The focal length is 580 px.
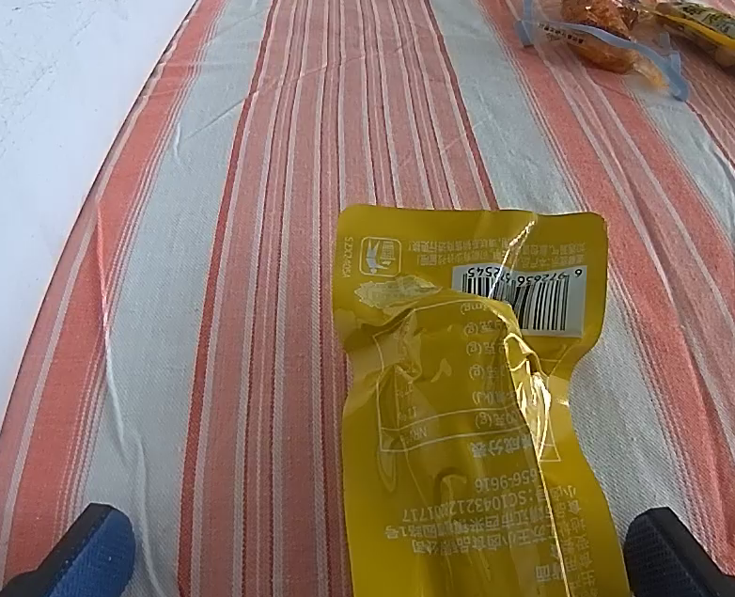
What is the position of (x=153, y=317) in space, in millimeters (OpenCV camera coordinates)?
(-56, 4, 145)

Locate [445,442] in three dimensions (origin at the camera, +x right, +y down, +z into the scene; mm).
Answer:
(14, 25, 99)

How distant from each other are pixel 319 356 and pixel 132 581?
0.217ft

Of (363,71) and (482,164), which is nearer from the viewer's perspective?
(482,164)

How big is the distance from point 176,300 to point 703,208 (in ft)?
0.559

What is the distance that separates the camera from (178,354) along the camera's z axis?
0.137 metres

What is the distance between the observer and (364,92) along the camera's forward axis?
216 millimetres

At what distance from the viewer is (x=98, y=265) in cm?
15.8

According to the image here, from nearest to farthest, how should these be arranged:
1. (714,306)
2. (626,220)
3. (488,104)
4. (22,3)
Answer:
(22,3)
(714,306)
(626,220)
(488,104)

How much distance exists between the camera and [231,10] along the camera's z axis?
0.925ft

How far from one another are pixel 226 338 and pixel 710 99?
238 mm

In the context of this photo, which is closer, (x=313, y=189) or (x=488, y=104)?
(x=313, y=189)

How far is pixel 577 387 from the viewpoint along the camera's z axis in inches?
5.08

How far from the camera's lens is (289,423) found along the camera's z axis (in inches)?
4.90

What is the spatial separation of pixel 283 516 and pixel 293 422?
0.072ft

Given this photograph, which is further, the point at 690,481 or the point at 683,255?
the point at 683,255

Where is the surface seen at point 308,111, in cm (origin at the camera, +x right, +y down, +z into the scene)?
(-2.2, -7.0, 20.8)

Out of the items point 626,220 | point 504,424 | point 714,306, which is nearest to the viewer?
point 504,424

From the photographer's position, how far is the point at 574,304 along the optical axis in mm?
119

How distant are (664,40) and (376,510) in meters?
0.282

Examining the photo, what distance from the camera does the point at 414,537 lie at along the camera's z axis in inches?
3.59

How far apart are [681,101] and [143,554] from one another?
26.3cm

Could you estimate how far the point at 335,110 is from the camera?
8.17 inches
